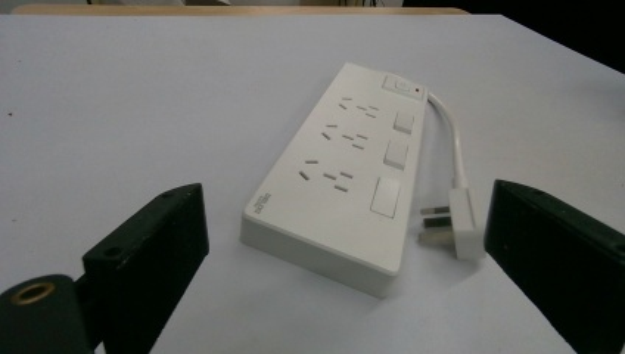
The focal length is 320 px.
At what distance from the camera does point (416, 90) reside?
0.29m

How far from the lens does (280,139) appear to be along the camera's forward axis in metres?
0.25

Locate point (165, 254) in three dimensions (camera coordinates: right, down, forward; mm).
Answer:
(-34, 18, 75)

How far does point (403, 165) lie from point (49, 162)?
22.6 cm

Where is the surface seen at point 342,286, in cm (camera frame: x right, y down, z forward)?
(1.6, 5.9, 17.3)

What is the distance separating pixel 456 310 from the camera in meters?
0.17

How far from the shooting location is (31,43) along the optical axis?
29.8 cm

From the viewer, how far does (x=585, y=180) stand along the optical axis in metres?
0.28

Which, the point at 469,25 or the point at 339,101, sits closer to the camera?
the point at 339,101

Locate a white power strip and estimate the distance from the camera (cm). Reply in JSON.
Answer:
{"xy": [347, 165], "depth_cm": 20.5}

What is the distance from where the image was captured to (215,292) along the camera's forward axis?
0.523 ft

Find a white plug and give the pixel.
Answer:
[451,224]

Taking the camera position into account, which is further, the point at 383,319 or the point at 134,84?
the point at 134,84

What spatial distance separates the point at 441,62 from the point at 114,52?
0.38 metres

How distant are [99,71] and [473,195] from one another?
31.7 cm

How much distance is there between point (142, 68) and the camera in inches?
11.62

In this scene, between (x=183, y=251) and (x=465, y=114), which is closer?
(x=183, y=251)

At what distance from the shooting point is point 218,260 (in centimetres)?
17.2

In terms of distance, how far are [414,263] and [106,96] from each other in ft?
0.87
